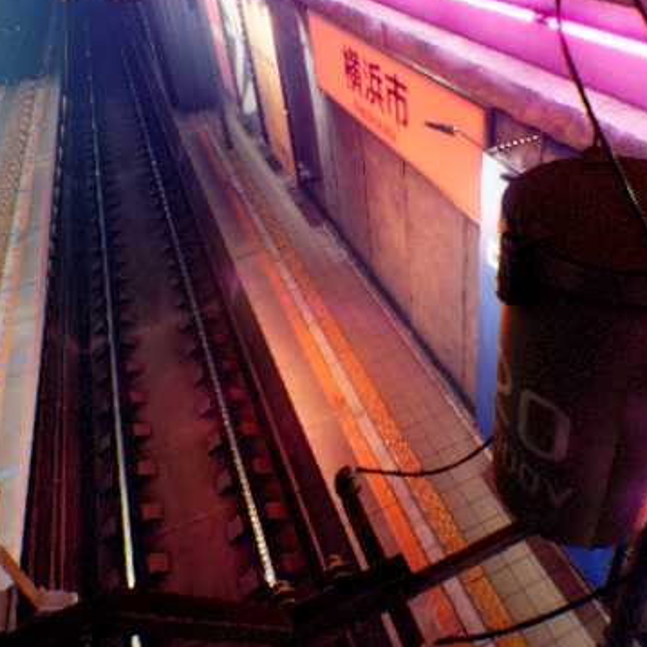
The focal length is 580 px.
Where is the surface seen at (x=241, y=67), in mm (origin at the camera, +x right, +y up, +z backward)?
(-2531, 7979, -17406)

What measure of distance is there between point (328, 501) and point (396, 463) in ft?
4.47

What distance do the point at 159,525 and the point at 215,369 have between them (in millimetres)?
3424

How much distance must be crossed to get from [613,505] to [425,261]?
7747mm

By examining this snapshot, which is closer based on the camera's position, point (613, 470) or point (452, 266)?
point (613, 470)

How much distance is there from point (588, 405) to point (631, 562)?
2.78m

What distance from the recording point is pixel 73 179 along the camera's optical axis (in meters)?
22.5

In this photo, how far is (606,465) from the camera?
2320mm

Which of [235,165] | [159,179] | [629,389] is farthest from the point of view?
[159,179]

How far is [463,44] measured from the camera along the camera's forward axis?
21.7 feet

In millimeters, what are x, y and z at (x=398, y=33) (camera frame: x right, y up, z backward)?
(1045, 4055, -7551)

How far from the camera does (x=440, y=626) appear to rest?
7.98m

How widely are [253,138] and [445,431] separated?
14.7 metres

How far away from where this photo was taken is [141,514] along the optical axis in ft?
36.8

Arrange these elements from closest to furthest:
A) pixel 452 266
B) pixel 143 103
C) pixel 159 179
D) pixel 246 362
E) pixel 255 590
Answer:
1. pixel 452 266
2. pixel 255 590
3. pixel 246 362
4. pixel 159 179
5. pixel 143 103

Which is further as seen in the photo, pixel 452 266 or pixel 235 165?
pixel 235 165

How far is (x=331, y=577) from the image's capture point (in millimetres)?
3104

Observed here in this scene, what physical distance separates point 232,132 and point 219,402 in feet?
41.2

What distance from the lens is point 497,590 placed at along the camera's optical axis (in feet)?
26.7

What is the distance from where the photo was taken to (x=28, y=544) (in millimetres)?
3181

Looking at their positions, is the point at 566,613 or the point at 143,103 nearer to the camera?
the point at 566,613

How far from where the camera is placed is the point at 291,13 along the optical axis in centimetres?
1262

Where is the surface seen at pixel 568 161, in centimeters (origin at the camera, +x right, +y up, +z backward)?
(102, 67, -226)
